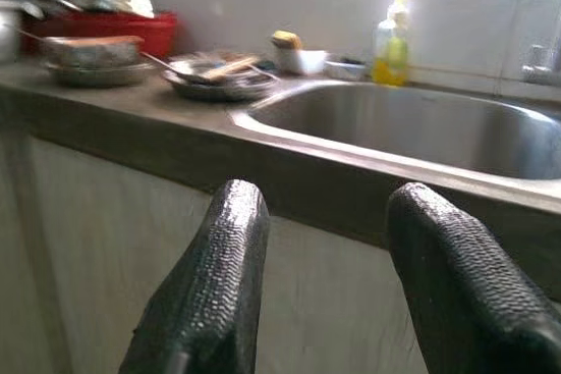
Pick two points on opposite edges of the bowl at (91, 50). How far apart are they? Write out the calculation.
True size ≈ 5.1 cm
Opposite edges: (91, 38), (91, 69)
Apparent size = 69 − 38 = 31 px
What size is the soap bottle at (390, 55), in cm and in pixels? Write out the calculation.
True size ≈ 16.7 cm
Opposite edges: (388, 84), (394, 3)
Apparent size = √((394 − 388)² + (84 − 3)²) = 81 px
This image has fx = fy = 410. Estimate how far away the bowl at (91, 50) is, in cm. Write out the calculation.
Depth = focal length × true size / apparent size = 410 × 5.1 / 31 = 67.5 cm
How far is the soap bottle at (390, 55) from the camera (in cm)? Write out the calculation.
Depth = focal length × true size / apparent size = 410 × 16.7 / 81 = 84.5 cm
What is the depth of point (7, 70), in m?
0.835
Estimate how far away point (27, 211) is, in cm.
82.8
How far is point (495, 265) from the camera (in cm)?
6.6
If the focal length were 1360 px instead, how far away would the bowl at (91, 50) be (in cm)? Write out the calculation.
Depth = focal length × true size / apparent size = 1360 × 5.1 / 31 = 223.7 cm
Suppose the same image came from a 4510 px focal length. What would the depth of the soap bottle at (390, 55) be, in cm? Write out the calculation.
Depth = focal length × true size / apparent size = 4510 × 16.7 / 81 = 929.8 cm
